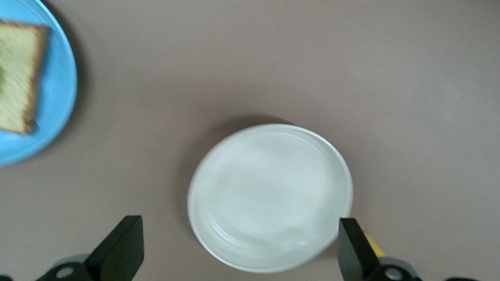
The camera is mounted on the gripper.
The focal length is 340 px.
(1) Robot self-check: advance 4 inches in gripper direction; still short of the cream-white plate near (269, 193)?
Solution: Yes
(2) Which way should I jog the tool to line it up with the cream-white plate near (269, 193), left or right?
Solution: right
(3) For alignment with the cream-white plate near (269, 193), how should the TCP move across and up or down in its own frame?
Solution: Right by 0.7 inches, then down by 3.2 inches
